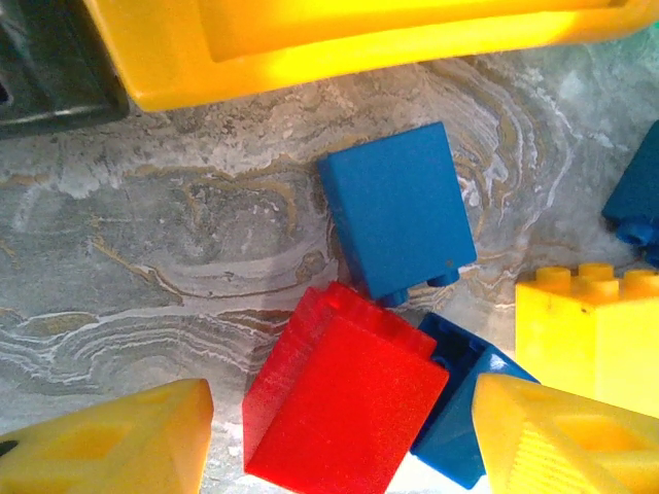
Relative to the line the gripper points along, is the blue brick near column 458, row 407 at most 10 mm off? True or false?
false
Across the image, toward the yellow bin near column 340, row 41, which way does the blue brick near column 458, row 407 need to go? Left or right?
left
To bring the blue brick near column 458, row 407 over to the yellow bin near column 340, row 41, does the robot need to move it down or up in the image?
up
